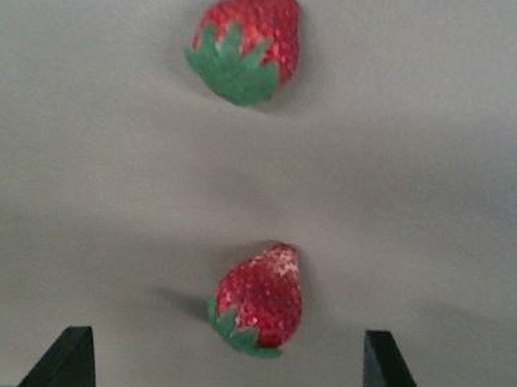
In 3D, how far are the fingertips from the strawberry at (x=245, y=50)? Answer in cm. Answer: 8.8 cm in a straight line.
